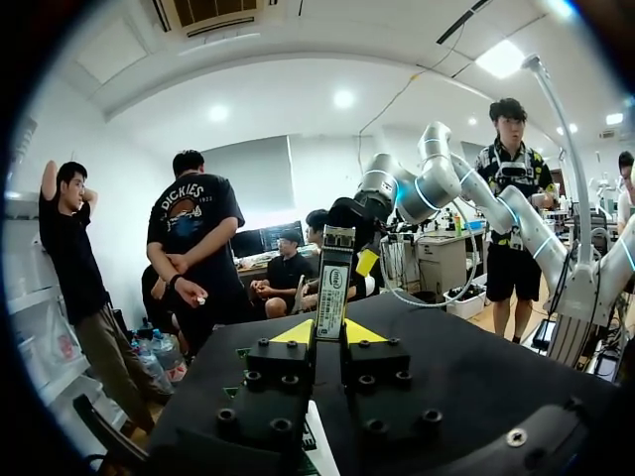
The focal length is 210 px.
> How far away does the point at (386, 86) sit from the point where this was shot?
217.2 centimeters
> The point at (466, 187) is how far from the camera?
63.3 centimeters
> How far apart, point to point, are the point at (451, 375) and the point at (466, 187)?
64.8 centimeters
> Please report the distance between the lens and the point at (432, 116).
277.4 centimeters
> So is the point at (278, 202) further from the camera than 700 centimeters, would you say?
nope
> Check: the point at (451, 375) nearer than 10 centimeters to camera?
nope
